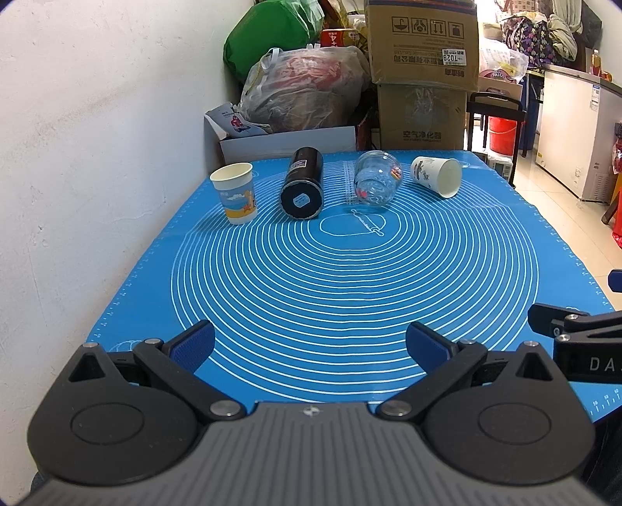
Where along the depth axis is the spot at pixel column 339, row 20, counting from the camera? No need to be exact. 110 centimetres
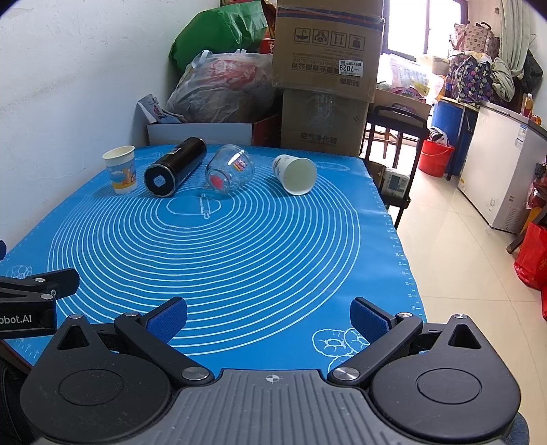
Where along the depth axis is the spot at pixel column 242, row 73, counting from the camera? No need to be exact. 64 centimetres
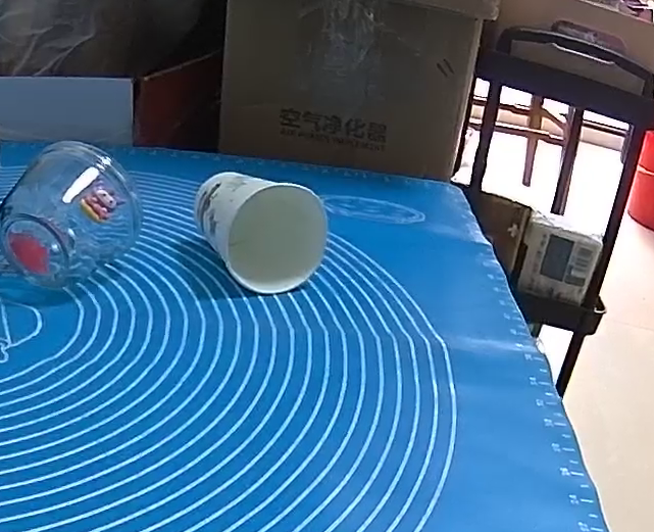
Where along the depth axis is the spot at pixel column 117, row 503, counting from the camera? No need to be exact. 28 centimetres
